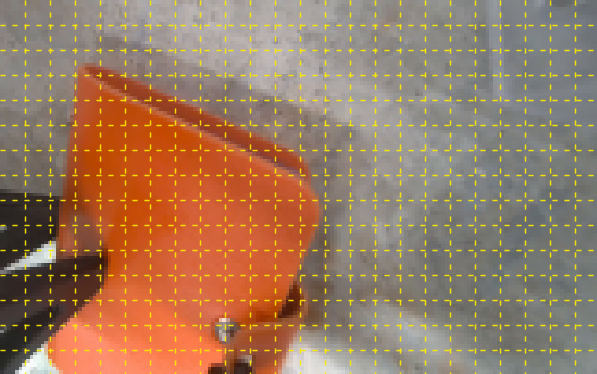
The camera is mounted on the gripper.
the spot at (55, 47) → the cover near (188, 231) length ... 7.0 cm.
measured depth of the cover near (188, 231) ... 9.3 cm.
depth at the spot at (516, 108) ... 8.7 cm.
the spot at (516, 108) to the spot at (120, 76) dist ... 9.6 cm.
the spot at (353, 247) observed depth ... 10.3 cm.
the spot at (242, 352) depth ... 9.5 cm.
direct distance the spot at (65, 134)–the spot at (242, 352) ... 8.6 cm.
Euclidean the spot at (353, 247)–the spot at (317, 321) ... 2.5 cm.
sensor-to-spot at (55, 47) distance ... 10.0 cm.
